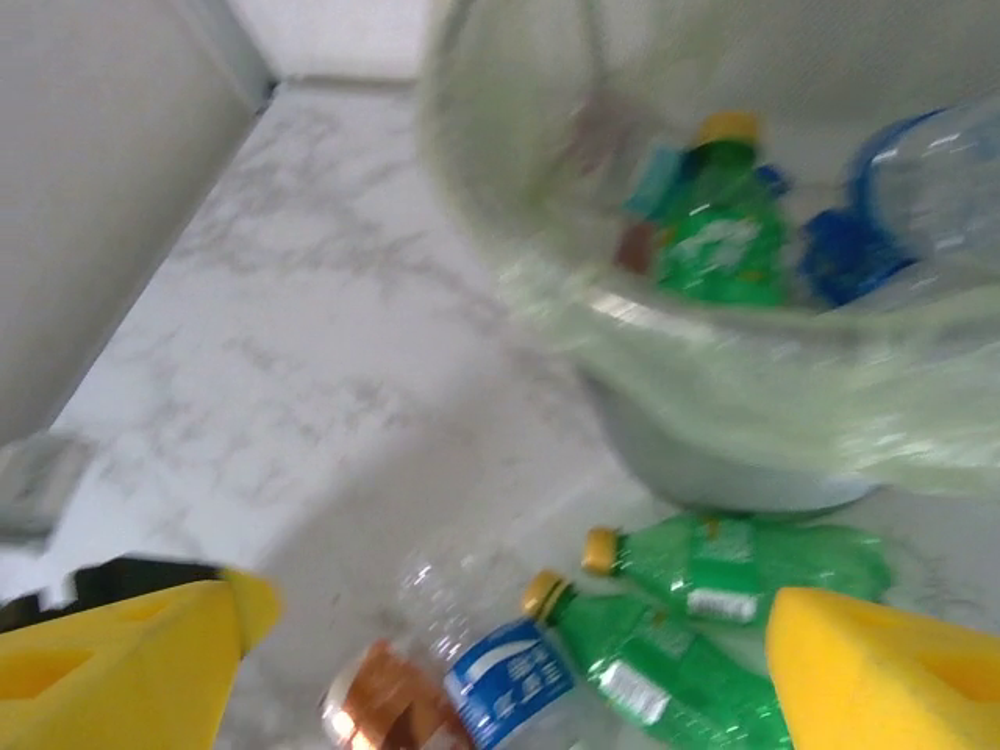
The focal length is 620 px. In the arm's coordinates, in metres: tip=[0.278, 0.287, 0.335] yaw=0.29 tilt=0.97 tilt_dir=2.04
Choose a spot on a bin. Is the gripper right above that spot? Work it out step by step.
Bin: at (703, 375)
Where the gripper would land: (634, 698)
Error right in the picture ≈ 0.040 m
Error up in the picture ≈ 0.065 m
Picture right, in the arm's axes = (cos(yaw), sin(yaw)) = (cos(0.29), sin(0.29)) = (0.958, 0.286)
Picture up, in the arm's axes = (-sin(yaw), cos(yaw)) = (-0.286, 0.958)
Move = error right · picture right + error up · picture up = 0.040 · (0.958, 0.286) + 0.065 · (-0.286, 0.958) = (0.020, 0.074) m
Target = tip + move = (0.278, 0.287) + (0.020, 0.074) = (0.298, 0.361) m
Length of the move = √(0.020² + 0.074²) = 0.077 m
Lined up (within 0.02 m)? 0.077 ≥ 0.02, so no
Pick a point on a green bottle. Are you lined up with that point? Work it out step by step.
Green bottle: at (719, 235)
Where the gripper would land: (634, 698)
Error right in the picture ≈ 0.066 m
Error up in the picture ≈ 0.175 m
Picture right, in the arm's axes = (cos(yaw), sin(yaw)) = (cos(0.29), sin(0.29)) = (0.958, 0.286)
Picture up, in the arm's axes = (-sin(yaw), cos(yaw)) = (-0.286, 0.958)
Move = error right · picture right + error up · picture up = 0.066 · (0.958, 0.286) + 0.175 · (-0.286, 0.958) = (0.013, 0.187) m
Target = tip + move = (0.278, 0.287) + (0.013, 0.187) = (0.291, 0.474) m
Length of the move = √(0.013² + 0.187²) = 0.187 m
Lined up (within 0.02 m)? 0.187 ≥ 0.02, so no
